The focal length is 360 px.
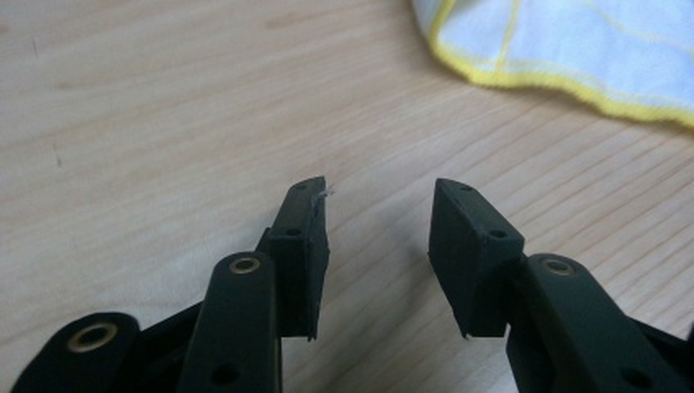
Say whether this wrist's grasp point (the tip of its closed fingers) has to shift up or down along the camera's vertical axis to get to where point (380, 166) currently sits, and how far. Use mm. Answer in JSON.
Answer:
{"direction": "up", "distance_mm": 18}

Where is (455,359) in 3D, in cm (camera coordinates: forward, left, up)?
(9.7, -3.0, -4.5)

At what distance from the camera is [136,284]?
0.11m

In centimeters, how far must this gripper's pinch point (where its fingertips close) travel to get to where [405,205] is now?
1.3

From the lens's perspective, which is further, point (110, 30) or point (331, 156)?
point (110, 30)

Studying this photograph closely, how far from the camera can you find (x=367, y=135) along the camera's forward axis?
0.443 feet

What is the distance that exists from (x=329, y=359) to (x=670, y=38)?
19.8 cm

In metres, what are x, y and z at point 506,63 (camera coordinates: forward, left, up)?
(0.145, -0.066, 0.055)

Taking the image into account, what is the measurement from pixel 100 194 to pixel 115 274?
0.03 m

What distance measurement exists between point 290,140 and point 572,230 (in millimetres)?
102

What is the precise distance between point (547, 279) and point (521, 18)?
13.0cm

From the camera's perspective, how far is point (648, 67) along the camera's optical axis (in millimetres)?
152

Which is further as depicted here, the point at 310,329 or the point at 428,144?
the point at 428,144

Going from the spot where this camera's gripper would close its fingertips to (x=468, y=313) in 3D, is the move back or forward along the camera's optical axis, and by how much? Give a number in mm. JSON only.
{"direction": "back", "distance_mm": 38}

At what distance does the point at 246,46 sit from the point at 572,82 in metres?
0.14

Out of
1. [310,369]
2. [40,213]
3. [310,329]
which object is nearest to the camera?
[310,329]

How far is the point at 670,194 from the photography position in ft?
0.41

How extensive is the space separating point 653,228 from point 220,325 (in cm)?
13.7

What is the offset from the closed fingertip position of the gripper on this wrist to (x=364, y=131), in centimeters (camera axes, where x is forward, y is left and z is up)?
(2.3, 0.3, 3.2)

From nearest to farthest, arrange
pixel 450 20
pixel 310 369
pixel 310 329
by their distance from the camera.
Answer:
pixel 310 329
pixel 310 369
pixel 450 20

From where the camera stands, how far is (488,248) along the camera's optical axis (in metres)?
0.07

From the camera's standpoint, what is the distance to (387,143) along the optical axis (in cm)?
13.3

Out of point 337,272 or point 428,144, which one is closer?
point 337,272

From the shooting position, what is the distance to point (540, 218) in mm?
119

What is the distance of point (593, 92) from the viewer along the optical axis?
137 millimetres

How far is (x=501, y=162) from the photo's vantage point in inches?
5.10

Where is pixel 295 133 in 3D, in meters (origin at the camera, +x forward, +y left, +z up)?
(0.135, 0.020, 0.024)
